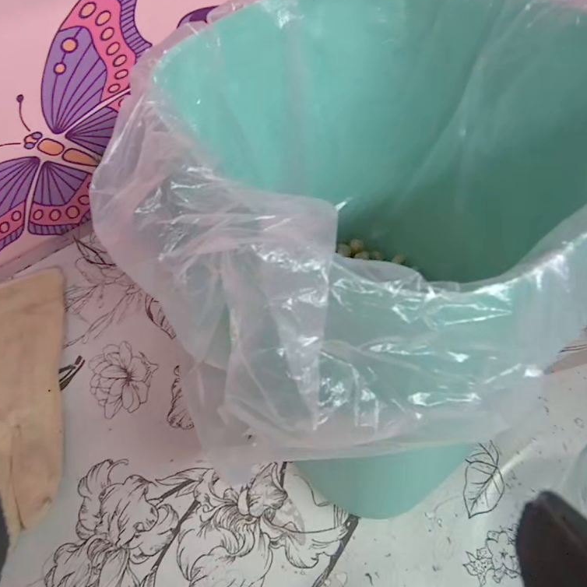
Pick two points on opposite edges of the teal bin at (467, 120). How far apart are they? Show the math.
Physical size ≈ 21.9 cm
Edge pixels: (159, 46), (576, 337)
Size in pixels = √((576 - 159)² + (337 - 46)²) = 508 px
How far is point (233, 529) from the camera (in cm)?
36.3
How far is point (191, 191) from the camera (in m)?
0.190
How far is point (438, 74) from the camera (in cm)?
34.8
